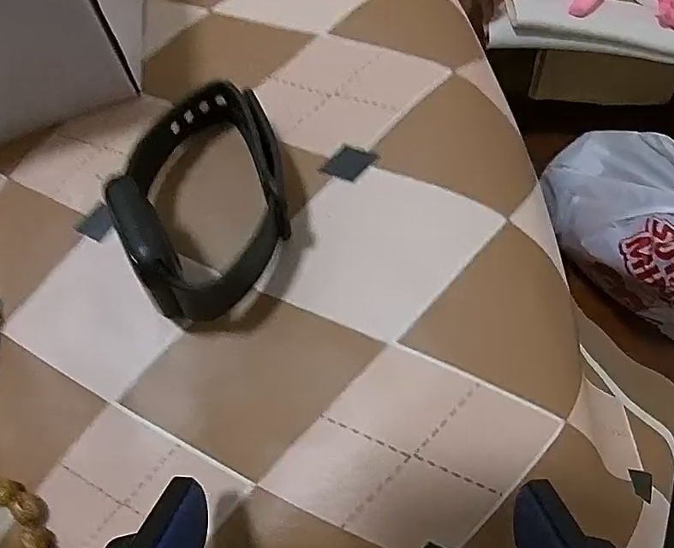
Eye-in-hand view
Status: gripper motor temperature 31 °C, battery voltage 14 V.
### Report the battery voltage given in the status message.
14 V

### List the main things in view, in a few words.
black wristband, white plastic bag, checkered tablecloth, gripper tips

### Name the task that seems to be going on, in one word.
grasping

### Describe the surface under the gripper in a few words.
table with a patterned tablecloth

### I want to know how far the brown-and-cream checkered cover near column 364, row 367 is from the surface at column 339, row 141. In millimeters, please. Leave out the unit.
74

